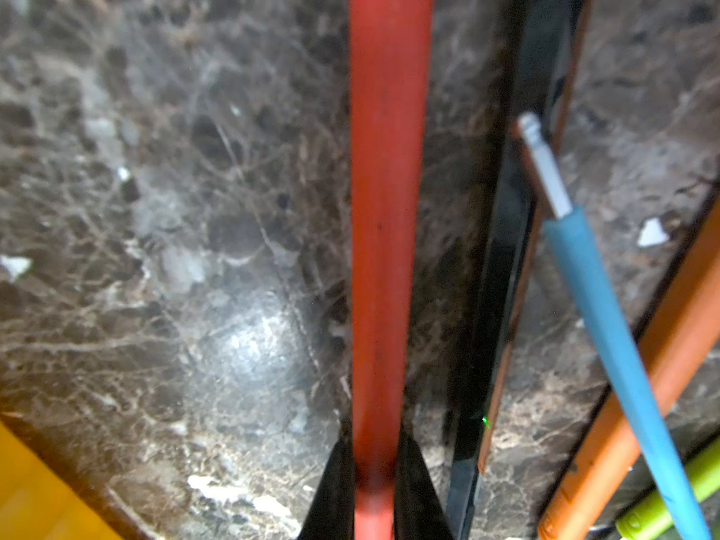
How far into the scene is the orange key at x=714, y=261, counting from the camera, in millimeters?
61 mm.
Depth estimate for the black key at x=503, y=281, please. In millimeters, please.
69 mm.
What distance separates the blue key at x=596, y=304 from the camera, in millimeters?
61 mm.
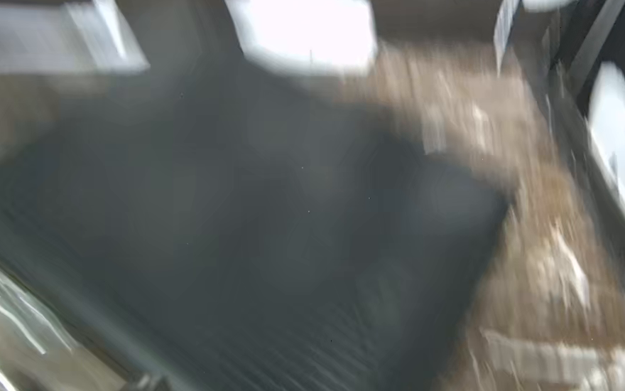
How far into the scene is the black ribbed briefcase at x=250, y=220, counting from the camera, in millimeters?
255 mm.
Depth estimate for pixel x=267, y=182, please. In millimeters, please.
268 mm.
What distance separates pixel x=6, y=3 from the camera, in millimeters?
426 mm.
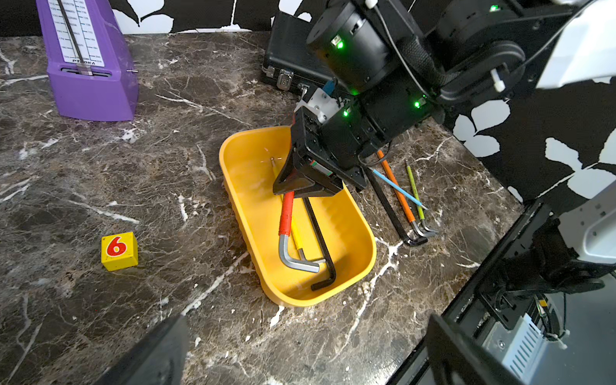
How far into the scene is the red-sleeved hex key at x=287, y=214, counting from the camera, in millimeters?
301 mm.
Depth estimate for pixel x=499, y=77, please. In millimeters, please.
176 mm.
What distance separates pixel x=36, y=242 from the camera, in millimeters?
295 mm.
